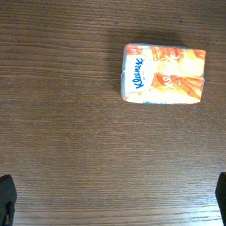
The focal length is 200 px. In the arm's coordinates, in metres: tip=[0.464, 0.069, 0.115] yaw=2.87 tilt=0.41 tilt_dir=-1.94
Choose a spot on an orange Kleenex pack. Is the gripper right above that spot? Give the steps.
Orange Kleenex pack: at (163, 74)
Where the gripper would land: (111, 139)
Gap right in the image ≈ 0.047 m
Gap up in the image ≈ 0.065 m
Image right, in the arm's axes = (cos(yaw), sin(yaw)) = (cos(2.87), sin(2.87)) = (-0.963, 0.268)
Image up, in the arm's axes = (-sin(yaw), cos(yaw)) = (-0.268, -0.963)
Move = gap right × image right + gap up × image up = 0.047 × (-0.963, 0.268) + 0.065 × (-0.268, -0.963) = (-0.063, -0.050) m
Goal = tip + move = (0.464, 0.069) + (-0.063, -0.050) = (0.401, 0.019) m
Length of the move = √((-0.063)² + (-0.050)²) = 0.080 m
Lined up (within 0.02 m)? 0.080 ≥ 0.02, so no
